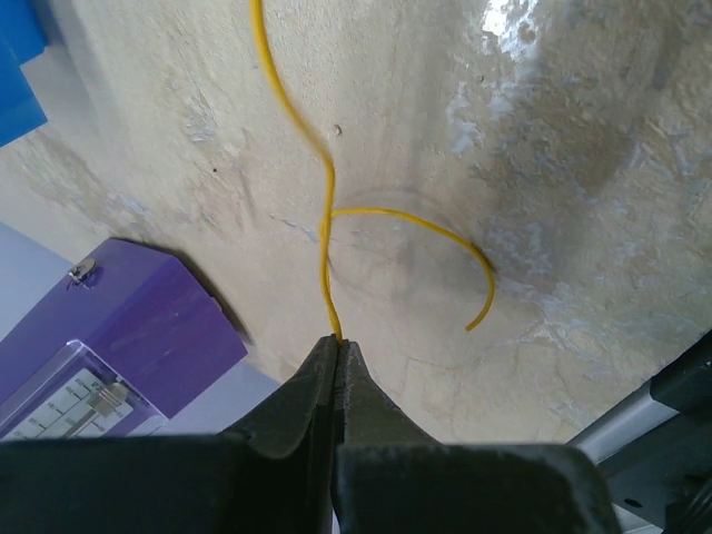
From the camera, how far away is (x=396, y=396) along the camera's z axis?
9.83 inches

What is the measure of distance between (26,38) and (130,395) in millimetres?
185

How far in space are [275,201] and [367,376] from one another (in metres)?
0.094

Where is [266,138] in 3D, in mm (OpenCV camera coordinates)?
(-33, -45, 149)

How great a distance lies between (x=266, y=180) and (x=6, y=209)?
37.7cm

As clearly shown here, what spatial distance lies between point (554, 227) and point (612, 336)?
0.044m

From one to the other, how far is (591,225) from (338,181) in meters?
0.078

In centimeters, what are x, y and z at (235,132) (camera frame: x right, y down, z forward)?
(-4.6, -4.9, 15.5)

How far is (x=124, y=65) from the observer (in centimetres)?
15.9

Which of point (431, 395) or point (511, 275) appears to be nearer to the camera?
point (511, 275)

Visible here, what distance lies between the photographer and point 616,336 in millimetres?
132

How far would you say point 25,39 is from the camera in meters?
0.166

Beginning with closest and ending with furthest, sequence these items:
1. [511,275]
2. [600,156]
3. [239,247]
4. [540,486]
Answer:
[540,486] < [600,156] < [511,275] < [239,247]

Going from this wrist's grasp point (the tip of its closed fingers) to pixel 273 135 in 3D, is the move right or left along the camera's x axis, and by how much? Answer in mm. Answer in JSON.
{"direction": "left", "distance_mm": 22}

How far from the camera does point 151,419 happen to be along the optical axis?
27.1 cm

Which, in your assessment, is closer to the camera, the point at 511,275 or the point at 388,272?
the point at 511,275

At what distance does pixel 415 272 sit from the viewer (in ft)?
0.524

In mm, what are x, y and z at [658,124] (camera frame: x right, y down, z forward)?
(59, -30, 86)

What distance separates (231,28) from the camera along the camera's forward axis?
123 millimetres

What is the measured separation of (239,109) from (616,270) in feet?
0.413

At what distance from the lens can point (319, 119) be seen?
0.429 feet

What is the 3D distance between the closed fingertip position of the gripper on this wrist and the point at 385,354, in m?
0.075

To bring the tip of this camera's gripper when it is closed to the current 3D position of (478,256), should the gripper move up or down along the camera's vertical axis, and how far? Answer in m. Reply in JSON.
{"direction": "up", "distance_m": 0.029}

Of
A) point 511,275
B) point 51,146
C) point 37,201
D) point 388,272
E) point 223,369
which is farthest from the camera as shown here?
point 37,201

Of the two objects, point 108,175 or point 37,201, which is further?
point 37,201

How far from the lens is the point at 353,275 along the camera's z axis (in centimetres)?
18.2

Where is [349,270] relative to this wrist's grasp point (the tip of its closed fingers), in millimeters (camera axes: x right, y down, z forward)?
(3, -24, 33)
